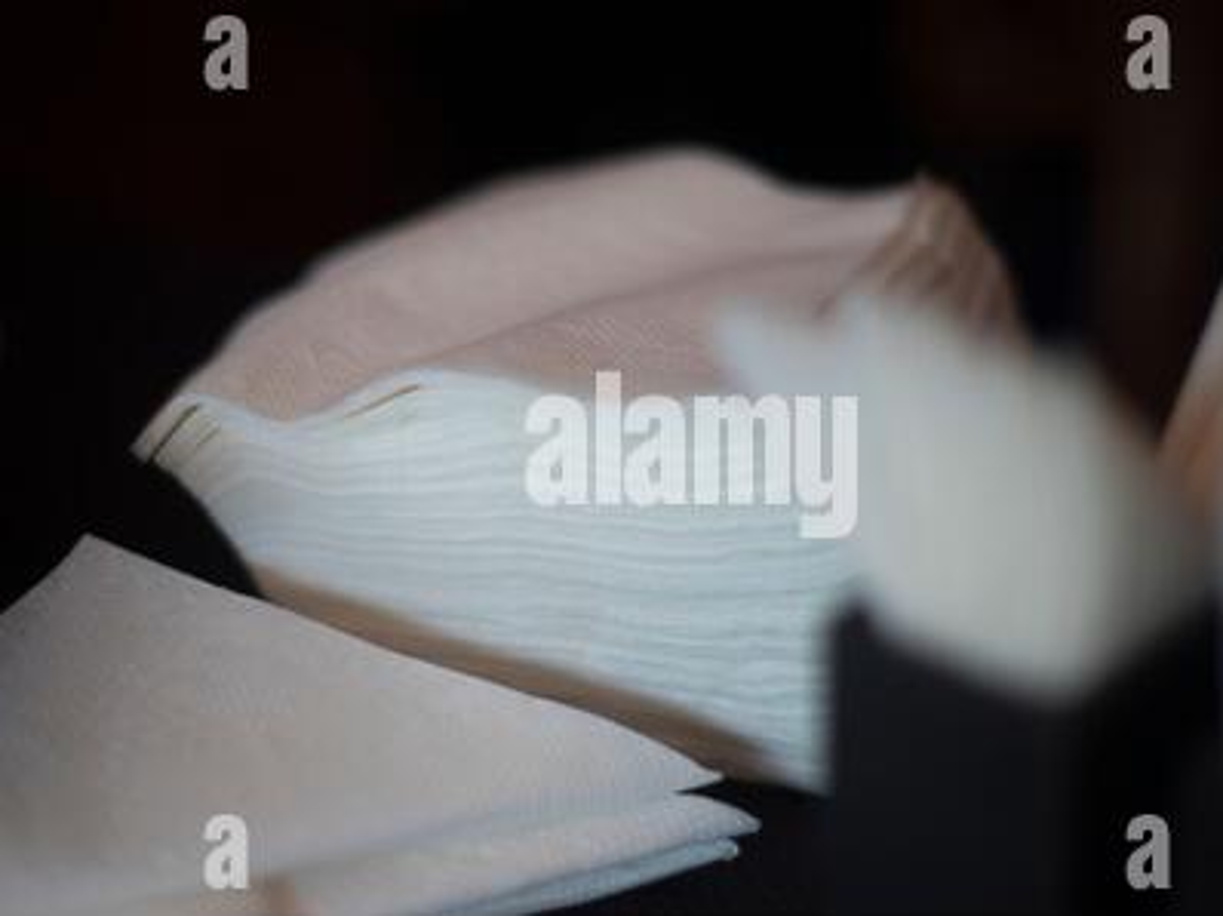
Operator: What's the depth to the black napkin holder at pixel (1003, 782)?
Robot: 0.428 m.
